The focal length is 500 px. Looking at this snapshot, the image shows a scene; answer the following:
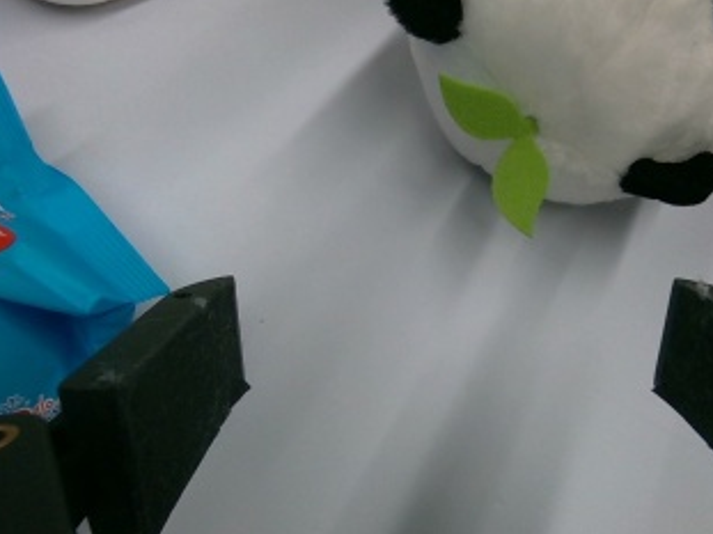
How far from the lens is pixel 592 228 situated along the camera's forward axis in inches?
7.89

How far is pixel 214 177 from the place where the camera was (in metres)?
0.203

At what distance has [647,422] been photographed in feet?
0.521

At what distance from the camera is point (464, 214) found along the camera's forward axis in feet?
0.658

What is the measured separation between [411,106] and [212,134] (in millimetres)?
89

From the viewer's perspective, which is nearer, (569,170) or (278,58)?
(569,170)

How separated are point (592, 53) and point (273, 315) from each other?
12.9 cm

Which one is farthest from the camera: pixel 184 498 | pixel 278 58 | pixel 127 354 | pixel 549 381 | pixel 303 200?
pixel 278 58

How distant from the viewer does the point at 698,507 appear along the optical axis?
145mm

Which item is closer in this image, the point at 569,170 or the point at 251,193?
the point at 569,170

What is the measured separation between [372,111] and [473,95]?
0.083 metres

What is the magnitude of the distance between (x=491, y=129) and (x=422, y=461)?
10.7 centimetres

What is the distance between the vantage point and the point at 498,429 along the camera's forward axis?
0.513ft

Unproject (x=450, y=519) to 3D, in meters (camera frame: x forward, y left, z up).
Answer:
(0.143, -0.028, -0.074)

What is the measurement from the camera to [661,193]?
15.3 cm

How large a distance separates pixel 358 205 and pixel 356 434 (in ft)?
0.292

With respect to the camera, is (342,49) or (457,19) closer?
(457,19)

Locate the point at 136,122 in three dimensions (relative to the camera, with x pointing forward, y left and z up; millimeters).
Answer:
(215, 90, 60)

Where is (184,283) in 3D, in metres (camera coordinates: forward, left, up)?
(0.178, 0.059, -0.006)

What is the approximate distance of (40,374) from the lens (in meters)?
0.130

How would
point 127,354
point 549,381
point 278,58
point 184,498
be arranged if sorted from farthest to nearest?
point 278,58
point 549,381
point 184,498
point 127,354

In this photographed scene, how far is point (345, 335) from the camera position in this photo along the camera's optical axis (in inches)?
6.73

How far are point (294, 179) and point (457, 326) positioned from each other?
88 mm
